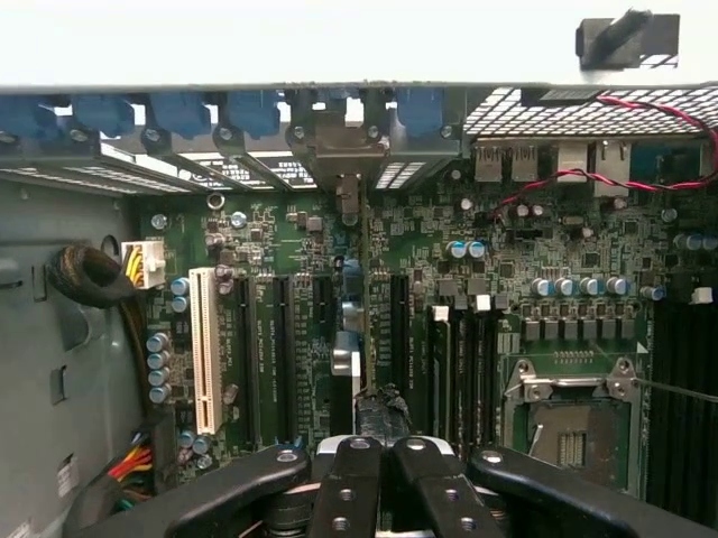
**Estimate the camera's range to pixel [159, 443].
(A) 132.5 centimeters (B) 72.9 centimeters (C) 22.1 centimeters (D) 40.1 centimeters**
C

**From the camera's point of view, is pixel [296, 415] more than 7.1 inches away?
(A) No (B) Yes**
B

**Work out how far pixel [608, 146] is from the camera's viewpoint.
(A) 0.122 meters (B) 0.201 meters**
B

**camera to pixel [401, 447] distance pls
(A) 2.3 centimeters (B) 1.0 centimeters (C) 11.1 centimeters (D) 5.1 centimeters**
C

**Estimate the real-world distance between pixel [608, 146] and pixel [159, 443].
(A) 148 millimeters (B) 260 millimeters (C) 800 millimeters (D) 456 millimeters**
B

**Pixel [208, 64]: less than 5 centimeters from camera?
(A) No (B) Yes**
A

